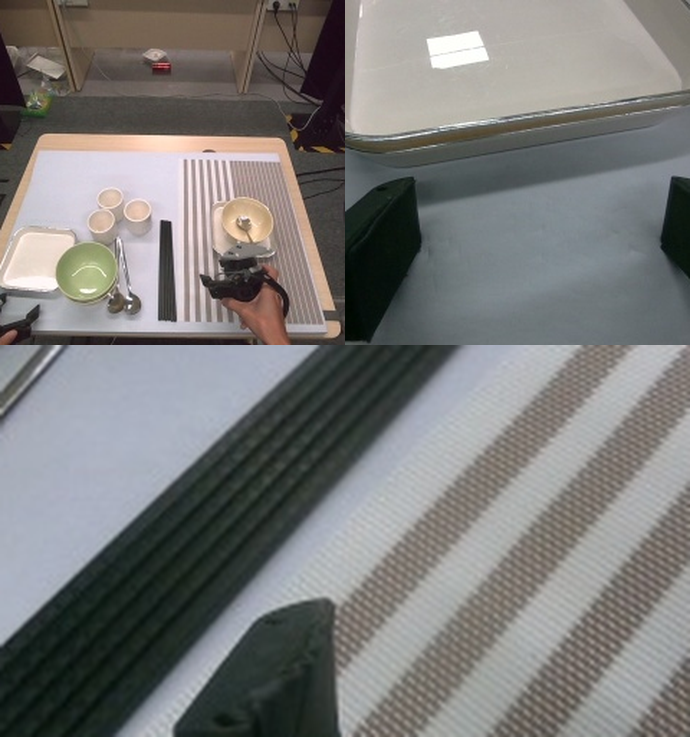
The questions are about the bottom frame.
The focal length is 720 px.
What's the z-distance of the striped placemat at (549,535) from the camera? I need it in cm. Answer in JSON. Answer: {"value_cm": 16.3}
Give me the direct distance from the striped placemat at (549,535) to the spot at pixel (197,618). I need it in cm. Answer in JSON. Answer: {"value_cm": 8.3}
Quick one: depth of the spot at pixel (505,646)? I need it in cm. Answer in JSON. Answer: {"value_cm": 15.2}
What's the distance from my viewpoint to the spot at pixel (665,459)? I need it in cm. Answer in JSON. Answer: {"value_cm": 16.6}
Which one is less deep in the scene, the spot at pixel (84,386) or the spot at pixel (445,615)? Answer in JSON. Answer: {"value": "spot at pixel (445,615)"}
i need the depth for the spot at pixel (486,450)
I need it in cm. Answer in JSON. Answer: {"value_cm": 17.9}
Could you tell me how far apart the spot at pixel (84,386) and the spot at pixel (445,615) really are? I need it in cm. Answer in JSON. Answer: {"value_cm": 13.1}
